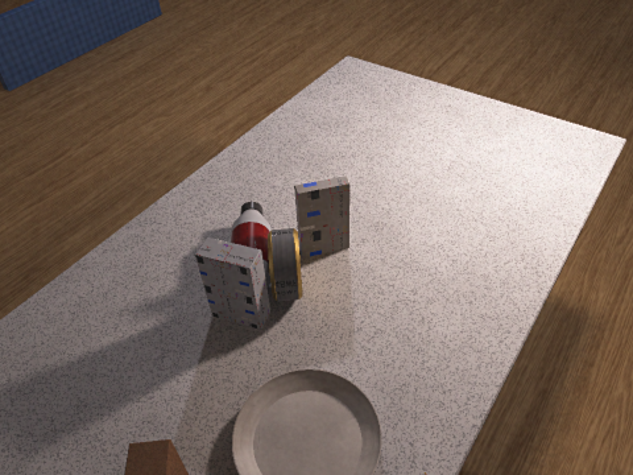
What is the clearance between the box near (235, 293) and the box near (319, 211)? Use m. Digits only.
0.092
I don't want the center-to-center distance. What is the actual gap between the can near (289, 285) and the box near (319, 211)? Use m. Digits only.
0.008
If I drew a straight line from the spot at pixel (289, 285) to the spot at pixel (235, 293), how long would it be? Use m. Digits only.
0.061
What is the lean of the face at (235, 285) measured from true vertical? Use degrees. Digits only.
0
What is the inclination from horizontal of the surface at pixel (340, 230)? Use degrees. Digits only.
90
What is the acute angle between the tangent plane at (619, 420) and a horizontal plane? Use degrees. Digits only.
0
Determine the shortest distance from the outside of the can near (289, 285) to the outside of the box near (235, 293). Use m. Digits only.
0.005
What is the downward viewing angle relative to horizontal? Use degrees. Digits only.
46
